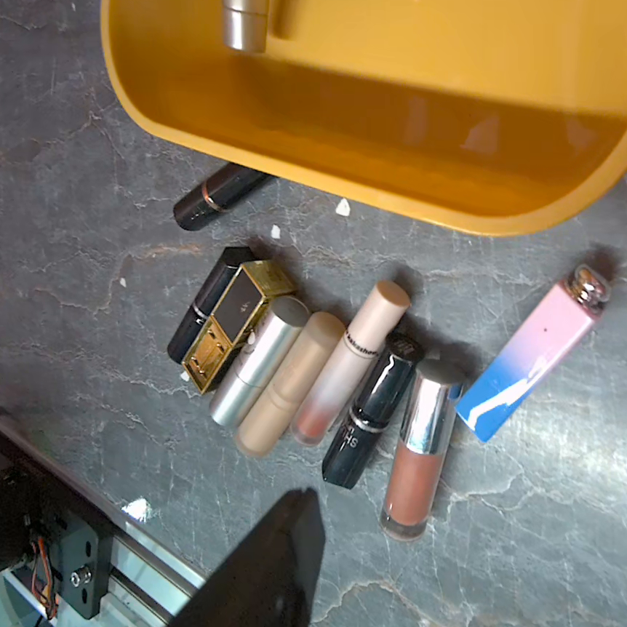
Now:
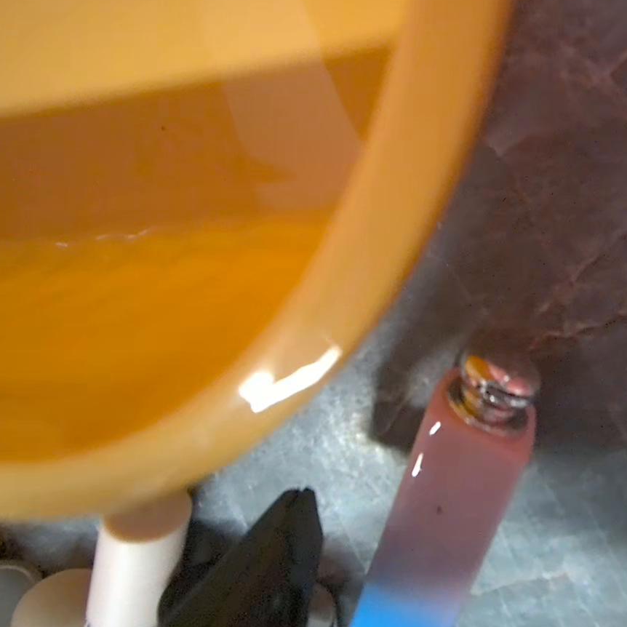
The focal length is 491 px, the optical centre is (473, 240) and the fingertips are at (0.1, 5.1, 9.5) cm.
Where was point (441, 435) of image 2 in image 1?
[559, 297]
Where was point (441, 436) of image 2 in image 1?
[559, 298]
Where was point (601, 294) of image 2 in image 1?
out of view
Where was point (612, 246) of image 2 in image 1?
out of view
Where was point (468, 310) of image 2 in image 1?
[585, 253]
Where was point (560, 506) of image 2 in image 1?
[597, 369]
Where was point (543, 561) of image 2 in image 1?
[578, 397]
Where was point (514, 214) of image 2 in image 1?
[625, 214]
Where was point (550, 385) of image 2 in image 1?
[614, 303]
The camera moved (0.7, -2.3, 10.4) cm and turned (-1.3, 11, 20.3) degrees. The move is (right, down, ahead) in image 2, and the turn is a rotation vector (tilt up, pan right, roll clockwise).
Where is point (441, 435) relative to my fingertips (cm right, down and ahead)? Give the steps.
Same point in image 1: (559, 297)
Lens distortion: small
Without the rotation = (559, 297) rotated by (1.3, -11, -20.3) degrees = (478, 269)
Disparity in y = 269 - 435 = -166 px
Pixels from centre = 269 - 240 = 29 px
Depth = (focal length · move down - pixels from centre · move ahead) / disparity = (491 · (-2.3) - 29 · 10.4) / (-166) = (-1129.3 - 301.6) / (-166) = -1430.9 / (-166) = 8.6 cm
Right of the camera ≈ -0.6 cm
Down from the camera ≈ 3.2 cm
From the fingertips = (right, down, depth) - fingertips = (-0.6, 3.2, 8.6) - (0.1, 5.1, 9.5) = (-0.7, -1.9, -0.9) cm
Between the fingers? no
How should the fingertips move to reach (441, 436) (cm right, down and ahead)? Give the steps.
Same point in image 1: (559, 298)
Lens distortion: small
Without the rotation = (559, 298) rotated by (1.3, -11, -20.3) degrees = (478, 270)
Disparity in y = 270 - 436 = -166 px
Pixels from centre = 270 - 240 = 30 px
Depth = (focal length · move down - pixels from centre · move ahead) / disparity = (491 · (-2.3) - 30 · 10.4) / (-166) = (-1129.3 - 312) / (-166) = -1441.3 / (-166) = 8.7 cm
Right of the camera ≈ -0.6 cm
Down from the camera ≈ 3.2 cm
From the fingertips = (right, down, depth) - fingertips = (-0.6, 3.2, 8.7) - (0.1, 5.1, 9.5) = (-0.7, -1.9, -0.8) cm
Between the fingers? no
